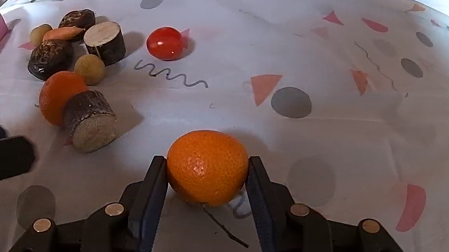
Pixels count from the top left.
From this photo, how wide is the red tomato in cm?
Answer: 3.3cm
